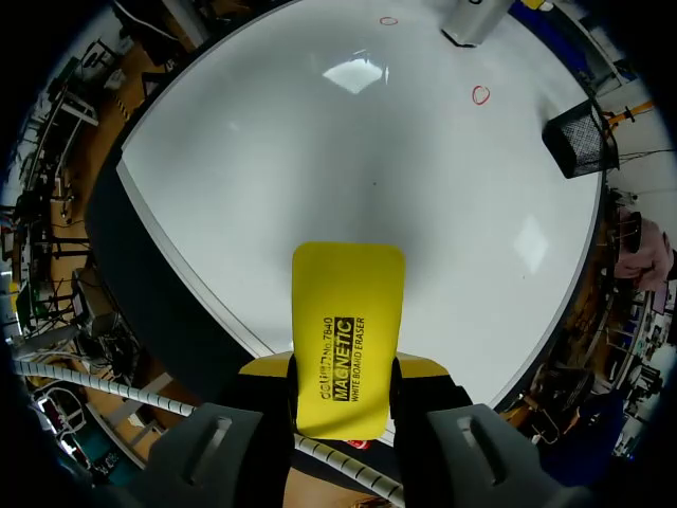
How distant is the yellow eraser at x=347, y=318 from the point at x=413, y=85? Use centimeters.
Answer: 22.4 cm.
Estimate how far from the lens the point at x=193, y=135 is. Use centimeters.
Answer: 16.3 cm.
Guess how far the point at x=219, y=106 is from the lens. Use centimeters.
Answer: 16.3 cm.
What is the distance between the camera and the yellow eraser at x=347, y=318? Use centimeters.
Answer: 8.7 cm.
Is the point at x=410, y=143 at a shallower depth than the point at x=403, y=379? (Y/N)
Answer: N.
Give me the range from the camera to the point at x=413, y=85. Use centimeters.
Answer: 16.6 cm.
Looking at this photo, what's the depth of the point at x=341, y=68? Use centimeters.
Answer: 16.4 cm.
